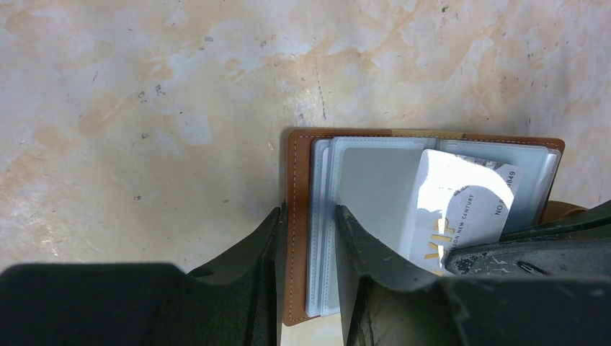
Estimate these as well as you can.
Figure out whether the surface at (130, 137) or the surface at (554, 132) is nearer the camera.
surface at (130, 137)
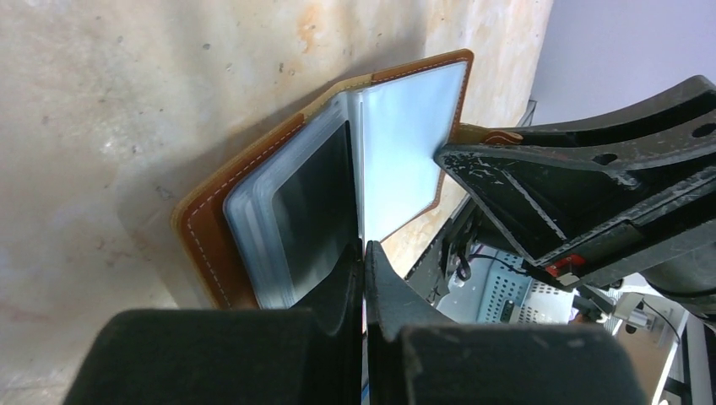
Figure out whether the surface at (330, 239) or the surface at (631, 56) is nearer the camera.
surface at (330, 239)
